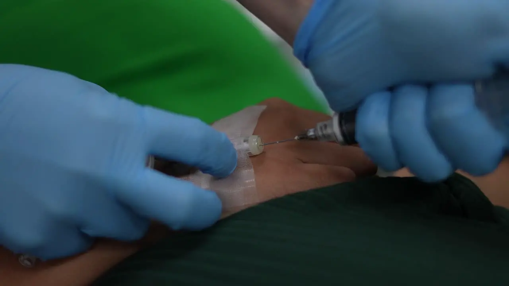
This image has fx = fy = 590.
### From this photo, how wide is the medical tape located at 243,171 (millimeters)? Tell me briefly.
It measures about 46 millimetres.

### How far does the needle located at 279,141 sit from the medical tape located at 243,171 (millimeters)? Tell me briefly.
~43 millimetres

